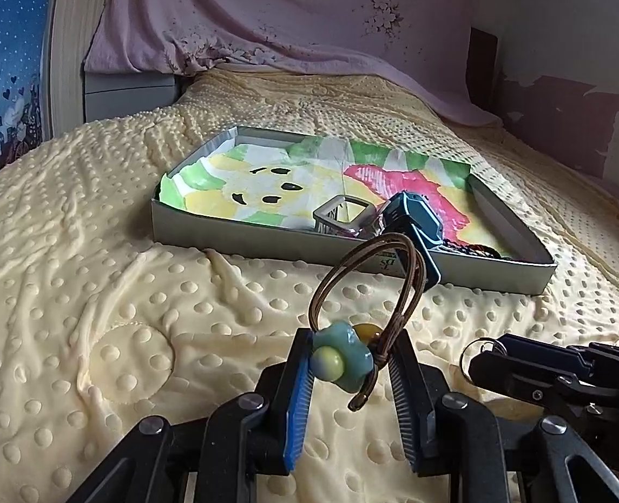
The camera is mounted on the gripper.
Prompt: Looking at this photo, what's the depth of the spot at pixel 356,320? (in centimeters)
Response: 19

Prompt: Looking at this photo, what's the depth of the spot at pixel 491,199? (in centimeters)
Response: 38

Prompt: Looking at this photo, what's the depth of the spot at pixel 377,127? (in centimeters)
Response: 70

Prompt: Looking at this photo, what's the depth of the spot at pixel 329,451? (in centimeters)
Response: 12

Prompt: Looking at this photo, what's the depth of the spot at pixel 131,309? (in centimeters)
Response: 17

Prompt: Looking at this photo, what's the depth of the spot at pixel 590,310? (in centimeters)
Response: 24

